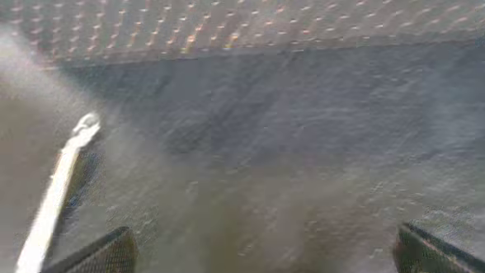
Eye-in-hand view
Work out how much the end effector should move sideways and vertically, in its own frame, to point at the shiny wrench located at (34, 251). To line the gripper up with the shiny wrench located at (34, 251) in its own frame, it should move 20.2 centimetres to the left and 11.4 centimetres down.
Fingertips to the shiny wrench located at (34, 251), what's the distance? About 24.6 centimetres from the shiny wrench located at (34, 251).
